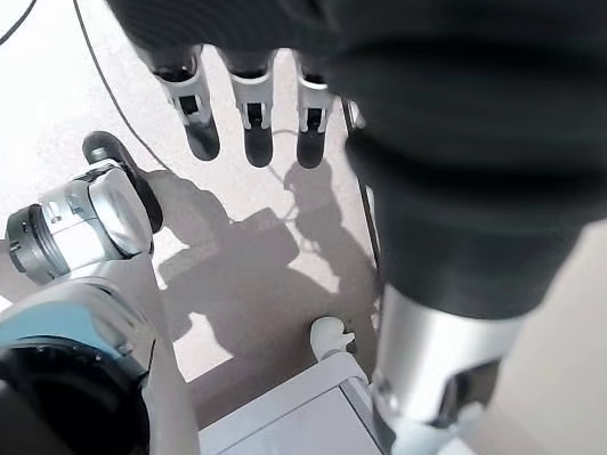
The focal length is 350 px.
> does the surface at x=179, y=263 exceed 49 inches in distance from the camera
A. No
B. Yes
A. No
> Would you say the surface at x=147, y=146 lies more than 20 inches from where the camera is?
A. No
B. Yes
B. Yes
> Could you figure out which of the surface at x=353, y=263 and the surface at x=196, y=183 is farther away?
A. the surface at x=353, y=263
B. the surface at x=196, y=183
A. the surface at x=353, y=263
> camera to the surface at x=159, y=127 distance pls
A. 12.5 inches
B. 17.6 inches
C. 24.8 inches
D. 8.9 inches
C. 24.8 inches
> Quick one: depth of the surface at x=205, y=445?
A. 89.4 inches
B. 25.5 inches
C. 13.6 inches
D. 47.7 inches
B. 25.5 inches
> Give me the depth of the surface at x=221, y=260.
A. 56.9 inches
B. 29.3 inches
B. 29.3 inches
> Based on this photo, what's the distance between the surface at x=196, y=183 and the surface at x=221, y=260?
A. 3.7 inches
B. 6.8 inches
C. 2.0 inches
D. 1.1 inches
B. 6.8 inches
